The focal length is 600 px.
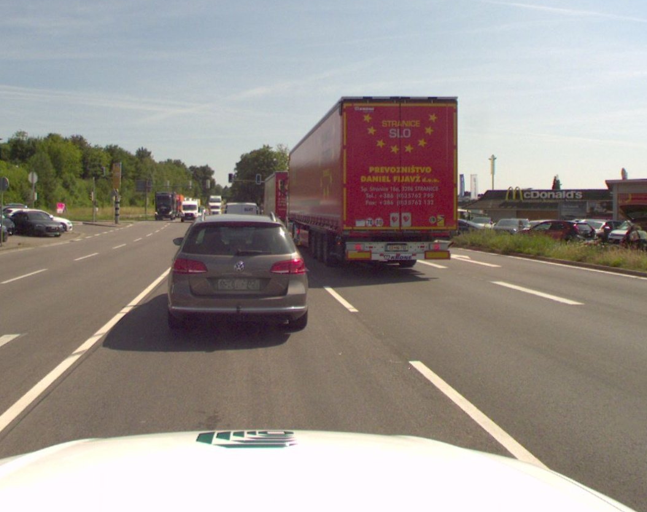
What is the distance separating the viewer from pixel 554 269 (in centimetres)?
1581

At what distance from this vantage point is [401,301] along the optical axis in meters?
10.1

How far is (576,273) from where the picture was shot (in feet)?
48.4

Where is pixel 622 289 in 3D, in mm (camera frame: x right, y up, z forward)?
(5331, -556, 11938)

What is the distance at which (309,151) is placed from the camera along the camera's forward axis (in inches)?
755

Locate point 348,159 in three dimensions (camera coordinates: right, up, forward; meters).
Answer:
(0.45, 2.06, 12.92)

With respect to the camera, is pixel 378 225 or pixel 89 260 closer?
pixel 378 225

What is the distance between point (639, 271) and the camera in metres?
14.6

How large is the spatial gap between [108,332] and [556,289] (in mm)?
8453

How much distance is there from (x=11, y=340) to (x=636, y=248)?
52.1ft

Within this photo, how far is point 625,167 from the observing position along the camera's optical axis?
123ft

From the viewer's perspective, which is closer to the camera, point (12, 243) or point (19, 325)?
point (19, 325)

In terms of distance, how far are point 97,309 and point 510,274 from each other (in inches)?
379

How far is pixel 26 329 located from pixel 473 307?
6535 millimetres

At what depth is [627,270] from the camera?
14949 millimetres

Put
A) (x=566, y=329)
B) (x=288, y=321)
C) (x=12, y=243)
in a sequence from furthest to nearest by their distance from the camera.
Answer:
(x=12, y=243) → (x=566, y=329) → (x=288, y=321)

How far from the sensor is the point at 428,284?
490 inches

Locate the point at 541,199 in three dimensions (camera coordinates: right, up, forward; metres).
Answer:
(19.07, 5.26, 57.04)

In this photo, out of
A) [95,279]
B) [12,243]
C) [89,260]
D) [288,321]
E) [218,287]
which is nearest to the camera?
[218,287]

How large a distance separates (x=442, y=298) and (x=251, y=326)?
13.9 ft

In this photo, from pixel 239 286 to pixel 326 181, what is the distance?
9021 mm

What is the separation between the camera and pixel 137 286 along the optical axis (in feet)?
38.0

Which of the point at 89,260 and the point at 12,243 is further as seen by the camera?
the point at 12,243
